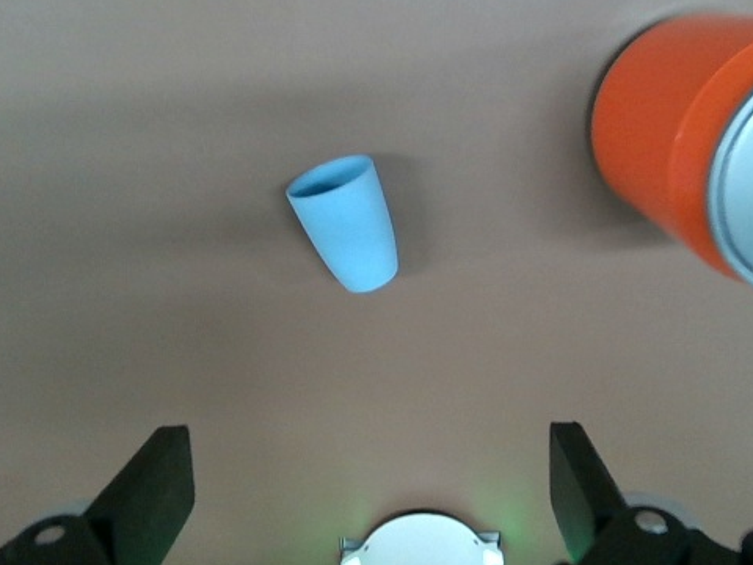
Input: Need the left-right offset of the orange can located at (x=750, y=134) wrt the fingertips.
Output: Right: 0.211 metres.
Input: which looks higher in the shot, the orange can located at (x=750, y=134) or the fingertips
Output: The orange can located at (x=750, y=134).
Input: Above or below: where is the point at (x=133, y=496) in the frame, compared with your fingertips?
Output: Below.
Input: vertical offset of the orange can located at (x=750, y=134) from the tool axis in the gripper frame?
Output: Up: 0.082 metres.
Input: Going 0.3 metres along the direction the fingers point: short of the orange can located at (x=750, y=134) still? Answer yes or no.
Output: No.
